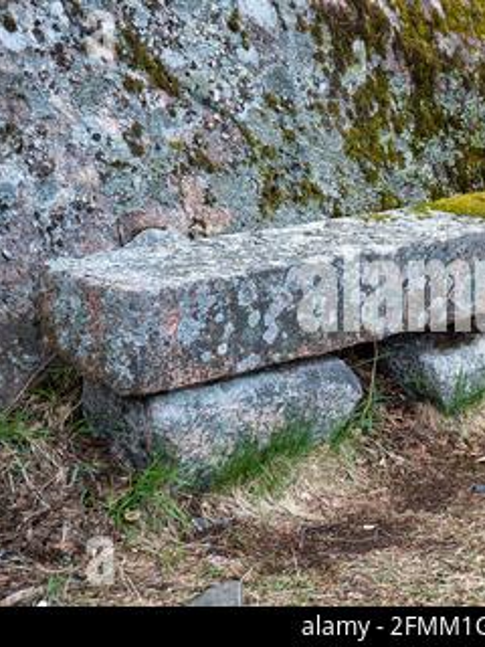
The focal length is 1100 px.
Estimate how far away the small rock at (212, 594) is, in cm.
311.3
